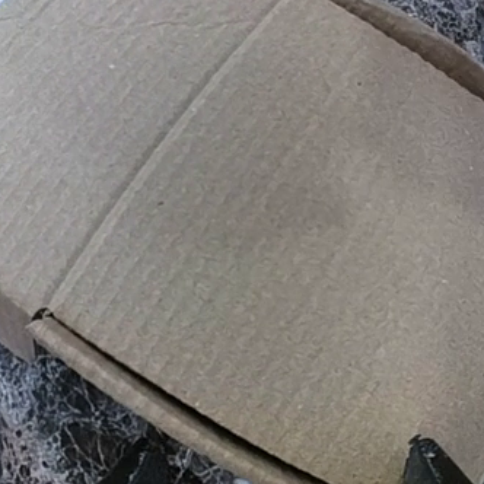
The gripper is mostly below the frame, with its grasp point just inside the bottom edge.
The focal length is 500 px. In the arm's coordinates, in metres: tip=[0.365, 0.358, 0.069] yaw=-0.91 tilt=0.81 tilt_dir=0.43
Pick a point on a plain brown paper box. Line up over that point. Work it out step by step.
Plain brown paper box: at (203, 172)
Going straight down, the gripper lands at: (287, 464)
Error right in the picture: about -0.020 m
Error up in the picture: about 0.060 m
Picture right, in the arm's axes = (cos(yaw), sin(yaw)) = (cos(-0.91), sin(-0.91)) = (0.614, -0.790)
Picture up, in the arm's axes = (-sin(yaw), cos(yaw)) = (0.790, 0.614)
Move = error right * picture right + error up * picture up = -0.020 * (0.614, -0.790) + 0.060 * (0.790, 0.614) = (0.035, 0.053) m
New position = tip + move = (0.365, 0.358) + (0.035, 0.053) = (0.400, 0.411) m
Distance to move = sqrt(0.035^2 + 0.053^2) = 0.064 m
Lined up already (within 0.02 m)? 0.064 >= 0.02, so no
